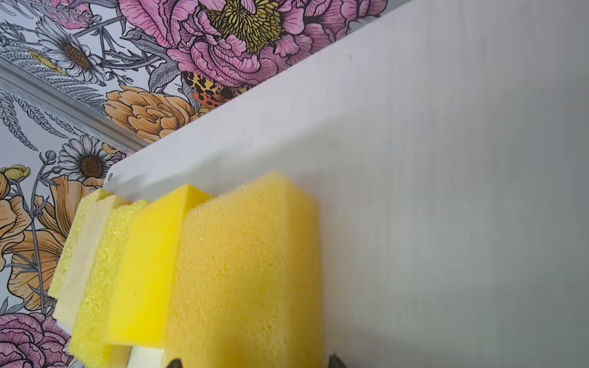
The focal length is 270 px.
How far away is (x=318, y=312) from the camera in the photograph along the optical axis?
10.5 cm

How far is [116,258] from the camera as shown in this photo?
0.633 feet

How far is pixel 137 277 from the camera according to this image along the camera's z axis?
0.157m

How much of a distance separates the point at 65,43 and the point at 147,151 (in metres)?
0.338

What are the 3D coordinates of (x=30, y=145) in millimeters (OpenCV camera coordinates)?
(-565, -79, 521)

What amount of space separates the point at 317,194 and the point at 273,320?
0.060m

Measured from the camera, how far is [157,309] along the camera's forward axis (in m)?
0.133

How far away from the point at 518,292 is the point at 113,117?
2.499ft

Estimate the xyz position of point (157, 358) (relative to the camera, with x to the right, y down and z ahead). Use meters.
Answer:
(-0.086, 0.102, 0.151)

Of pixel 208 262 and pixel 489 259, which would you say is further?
pixel 208 262

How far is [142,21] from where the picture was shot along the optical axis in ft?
1.294

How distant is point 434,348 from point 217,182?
147mm

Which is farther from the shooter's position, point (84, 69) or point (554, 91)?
point (84, 69)

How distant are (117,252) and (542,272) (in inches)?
9.34

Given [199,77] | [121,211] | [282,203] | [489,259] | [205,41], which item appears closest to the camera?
[489,259]

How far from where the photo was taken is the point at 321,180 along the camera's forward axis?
13.5cm

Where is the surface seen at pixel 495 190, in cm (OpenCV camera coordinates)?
(6.1, 0.3, 9.5)

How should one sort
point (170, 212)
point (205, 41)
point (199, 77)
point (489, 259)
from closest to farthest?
1. point (489, 259)
2. point (170, 212)
3. point (205, 41)
4. point (199, 77)

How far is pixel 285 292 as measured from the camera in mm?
94

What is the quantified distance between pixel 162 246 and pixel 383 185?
123 millimetres

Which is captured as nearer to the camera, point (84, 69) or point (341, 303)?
point (341, 303)

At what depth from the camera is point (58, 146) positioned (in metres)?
0.563

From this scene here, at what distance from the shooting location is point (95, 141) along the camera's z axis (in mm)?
627
